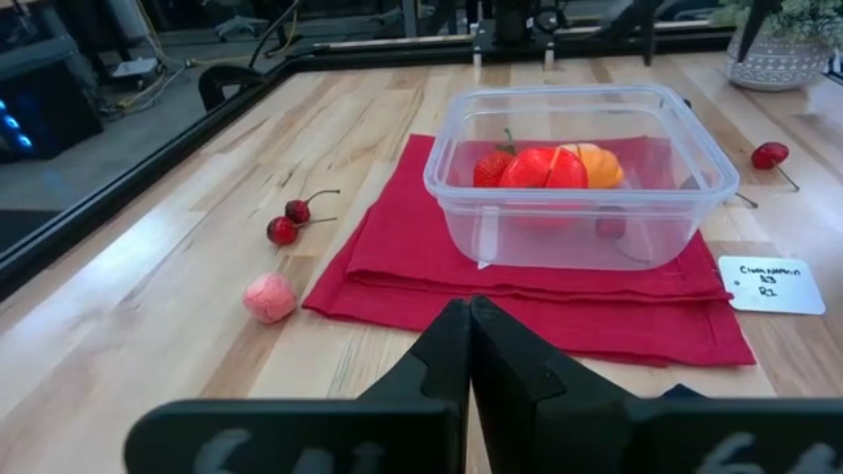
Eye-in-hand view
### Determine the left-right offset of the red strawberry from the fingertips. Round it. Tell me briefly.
Probably 4 centimeters to the right.

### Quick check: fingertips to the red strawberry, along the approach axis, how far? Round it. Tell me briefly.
Roughly 24 centimeters.

